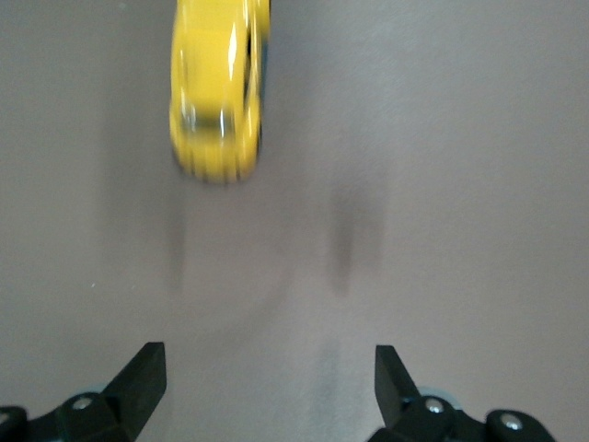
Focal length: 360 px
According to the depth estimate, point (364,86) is 194mm from the camera.
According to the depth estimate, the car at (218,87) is 156mm from the camera.
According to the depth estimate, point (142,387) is 127mm from the camera.
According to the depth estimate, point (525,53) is 193mm from the camera.
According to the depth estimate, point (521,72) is 193mm from the camera.
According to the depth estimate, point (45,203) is 198mm from the camera.
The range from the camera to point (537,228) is 196mm.
